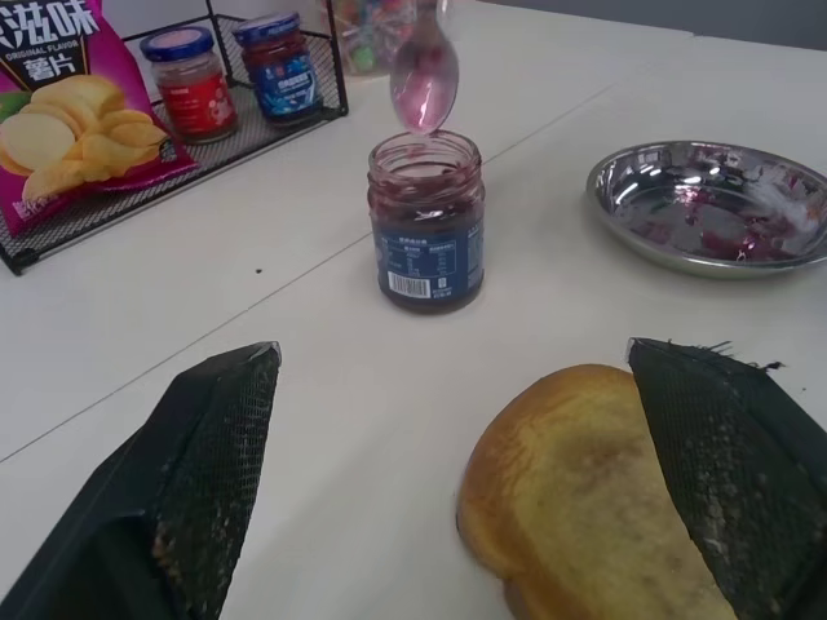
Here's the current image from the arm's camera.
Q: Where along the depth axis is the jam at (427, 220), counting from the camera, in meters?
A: The jam at (427, 220) sits about 0.231 meters away.
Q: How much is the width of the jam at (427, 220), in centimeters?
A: Close to 5.4 centimeters.
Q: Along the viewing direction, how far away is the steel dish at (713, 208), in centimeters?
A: About 31.2 centimeters.
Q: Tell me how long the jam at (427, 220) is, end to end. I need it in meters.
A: Approximately 0.086 meters.
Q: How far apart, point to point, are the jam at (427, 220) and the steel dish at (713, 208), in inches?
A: Roughly 7.7 inches in a straight line.
